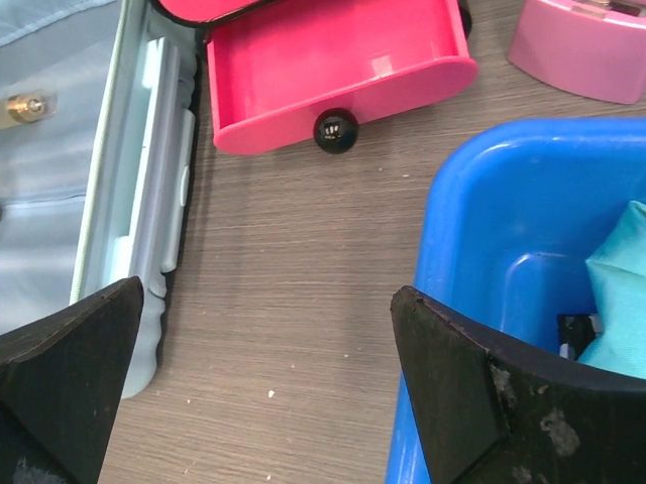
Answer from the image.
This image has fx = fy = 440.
How far apart sideways are the gripper tips and the black knob at (x=337, y=126), and in what direction? Right by 0.044 m.
Do you need to move left to be aligned with the blue tub at (x=536, y=186)? (Y/N) N.
Along the gripper's forward direction, how far do the fingertips have left to the black knob at (x=337, y=126)? 0.154 m.
I need the approach-axis distance from the fingertips to the blue tub at (x=536, y=186). 0.082 m.
